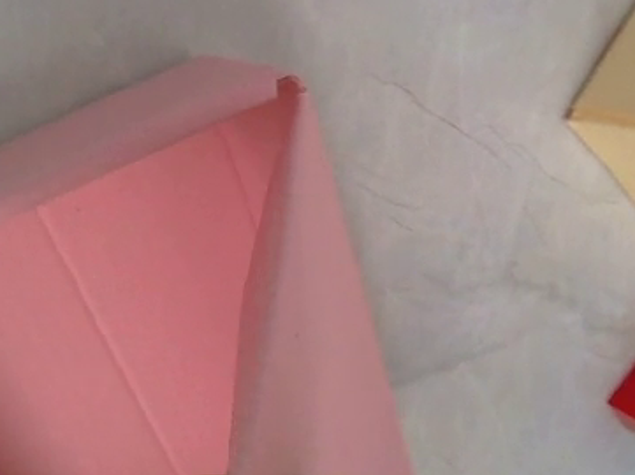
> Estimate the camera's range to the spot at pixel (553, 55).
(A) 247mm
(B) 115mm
A
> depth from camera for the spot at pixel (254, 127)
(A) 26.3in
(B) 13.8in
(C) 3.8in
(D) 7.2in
D
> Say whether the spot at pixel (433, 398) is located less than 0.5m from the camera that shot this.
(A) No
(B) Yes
B
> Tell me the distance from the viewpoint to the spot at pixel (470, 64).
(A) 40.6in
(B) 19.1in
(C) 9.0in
C
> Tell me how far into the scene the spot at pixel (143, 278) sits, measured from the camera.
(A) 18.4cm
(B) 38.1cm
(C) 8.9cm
A
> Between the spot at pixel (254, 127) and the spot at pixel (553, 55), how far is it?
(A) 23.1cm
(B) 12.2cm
B
